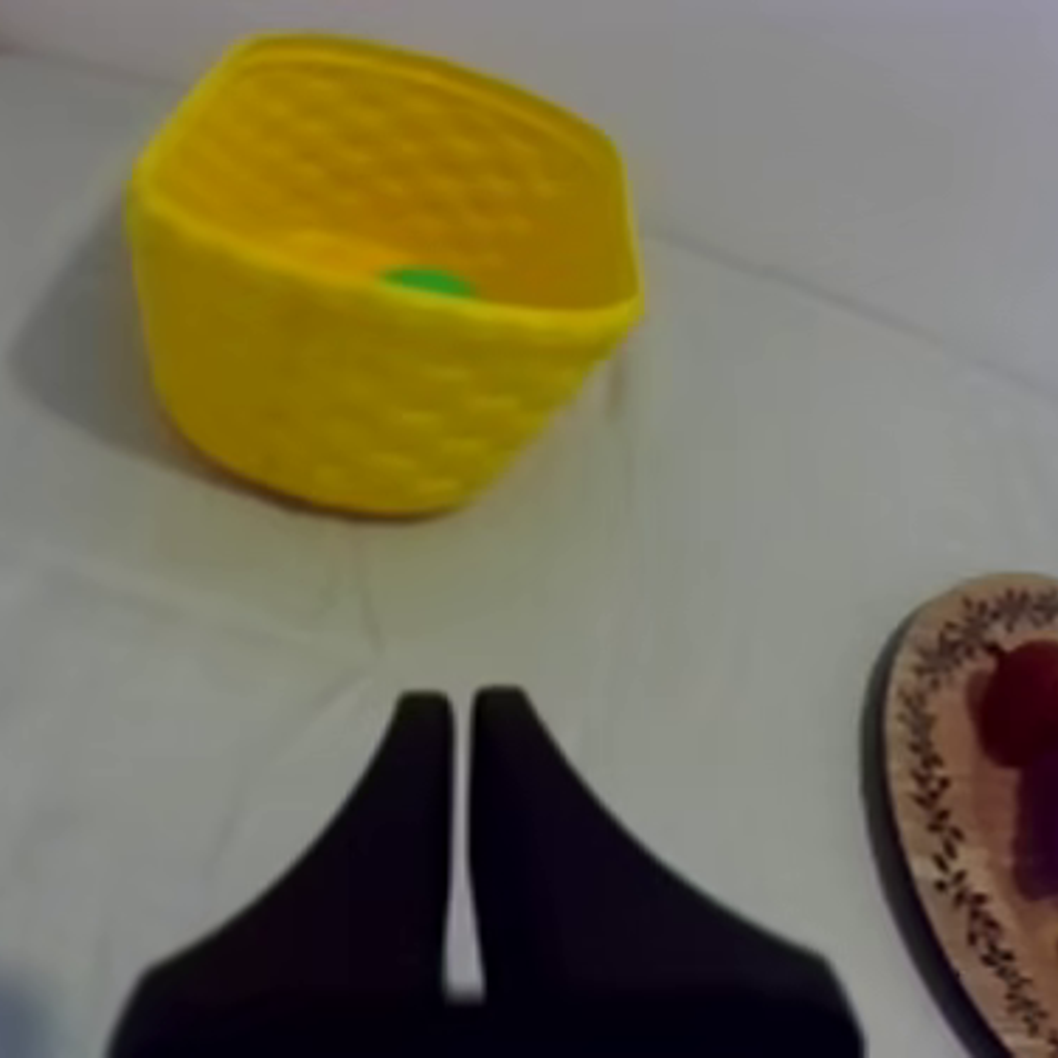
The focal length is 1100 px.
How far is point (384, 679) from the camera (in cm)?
38.6
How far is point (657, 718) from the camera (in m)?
0.406
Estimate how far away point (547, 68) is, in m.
0.627
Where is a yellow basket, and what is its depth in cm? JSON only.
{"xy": [353, 158], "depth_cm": 53.3}
